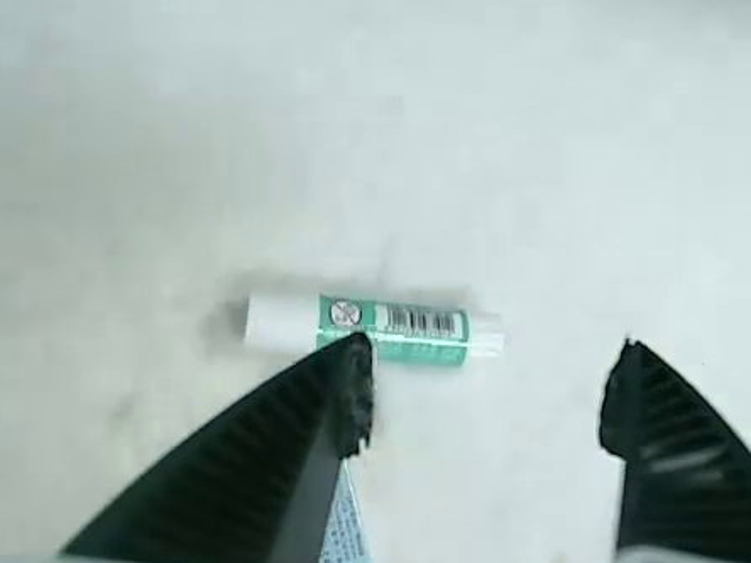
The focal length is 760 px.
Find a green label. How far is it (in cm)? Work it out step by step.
Location: (410, 332)
Endpoints: (321, 324), (467, 339)
Apparent span = sqrt((467 - 321)^2 + (339 - 324)^2) = 147 px
Real span ≈ 5.0 cm
Depth = focal length * real span / apparent span = 760 * 5.0 / 147 = 25.9 cm
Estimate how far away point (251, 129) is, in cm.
26.8
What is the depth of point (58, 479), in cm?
22.1
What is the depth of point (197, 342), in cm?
24.2
